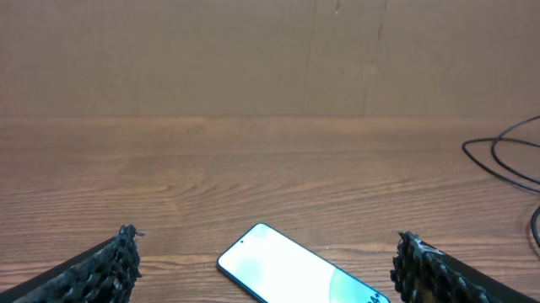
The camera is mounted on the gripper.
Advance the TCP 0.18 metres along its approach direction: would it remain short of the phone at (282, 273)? no
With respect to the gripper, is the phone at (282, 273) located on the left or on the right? right
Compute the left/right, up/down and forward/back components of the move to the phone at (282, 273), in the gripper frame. right by 0.012 metres; down by 0.155 metres; forward by 0.118 metres
